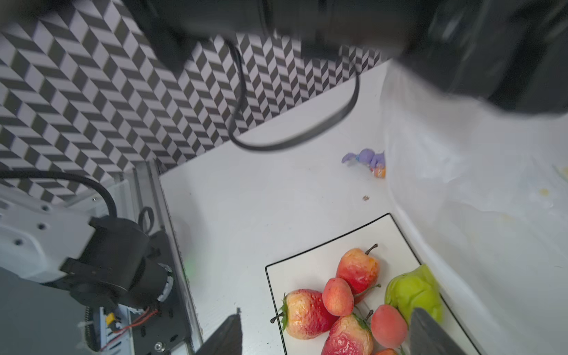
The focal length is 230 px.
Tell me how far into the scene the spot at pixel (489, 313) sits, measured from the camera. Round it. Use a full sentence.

The spot at pixel (489, 313) appears at a camera distance of 26 centimeters.

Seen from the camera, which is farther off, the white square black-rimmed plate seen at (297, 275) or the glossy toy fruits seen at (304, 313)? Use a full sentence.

Comparing how far the white square black-rimmed plate seen at (297, 275) and the glossy toy fruits seen at (304, 313) are from the camera, the farther is the white square black-rimmed plate.

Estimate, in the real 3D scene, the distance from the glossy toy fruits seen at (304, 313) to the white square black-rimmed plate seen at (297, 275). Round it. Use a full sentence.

A straight line from the glossy toy fruits seen at (304, 313) to the white square black-rimmed plate seen at (297, 275) would be 8 centimeters long.

